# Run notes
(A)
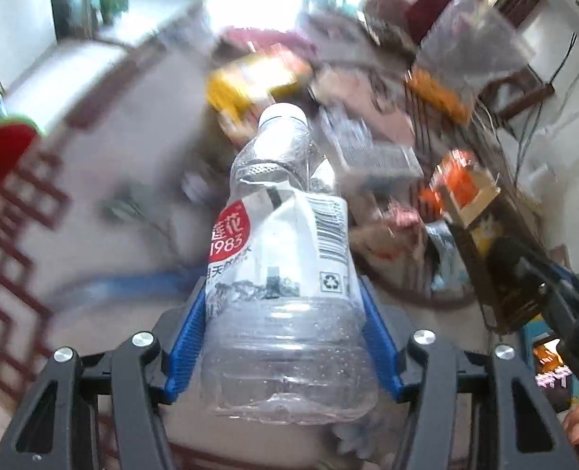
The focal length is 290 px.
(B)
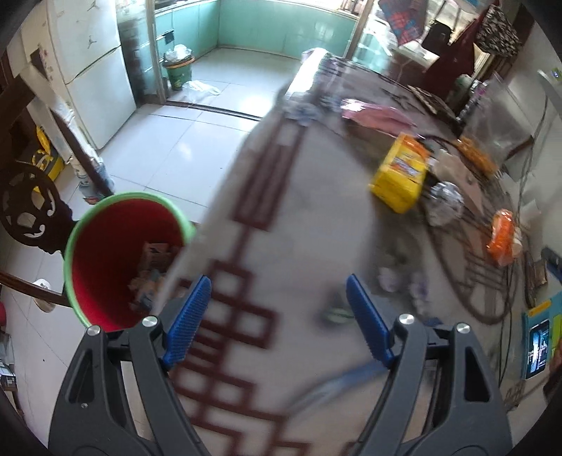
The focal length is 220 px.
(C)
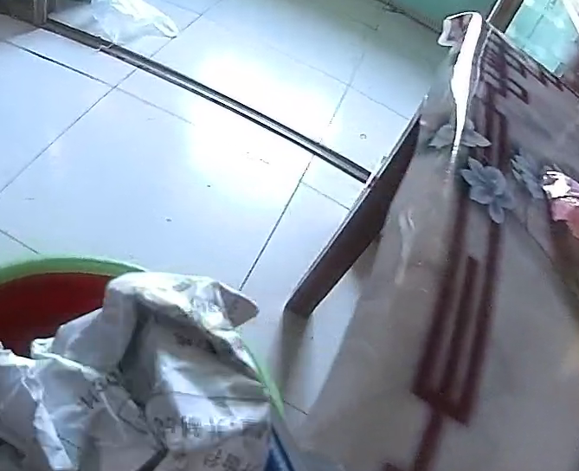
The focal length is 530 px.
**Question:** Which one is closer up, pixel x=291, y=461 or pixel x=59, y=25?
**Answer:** Pixel x=291, y=461.

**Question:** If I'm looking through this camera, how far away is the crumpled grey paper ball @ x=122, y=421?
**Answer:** 8.4 centimeters.

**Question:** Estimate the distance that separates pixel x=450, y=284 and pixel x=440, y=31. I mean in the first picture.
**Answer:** 47.3 centimeters.

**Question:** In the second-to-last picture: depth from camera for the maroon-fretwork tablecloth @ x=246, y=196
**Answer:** 23.0 centimeters.

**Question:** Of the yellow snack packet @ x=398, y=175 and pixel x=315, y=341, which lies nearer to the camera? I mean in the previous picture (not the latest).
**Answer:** Pixel x=315, y=341.

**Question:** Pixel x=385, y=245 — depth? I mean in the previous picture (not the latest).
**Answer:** 23.1 centimeters.

